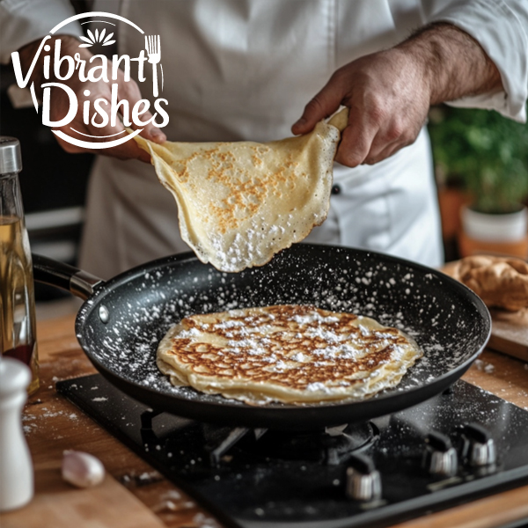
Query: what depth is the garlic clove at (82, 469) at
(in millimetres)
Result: 718
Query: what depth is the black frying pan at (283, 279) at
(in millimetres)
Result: 979
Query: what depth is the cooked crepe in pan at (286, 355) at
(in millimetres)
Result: 856
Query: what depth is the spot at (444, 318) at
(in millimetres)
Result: 903
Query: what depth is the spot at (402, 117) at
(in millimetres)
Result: 919
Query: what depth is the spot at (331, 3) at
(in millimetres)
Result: 1001
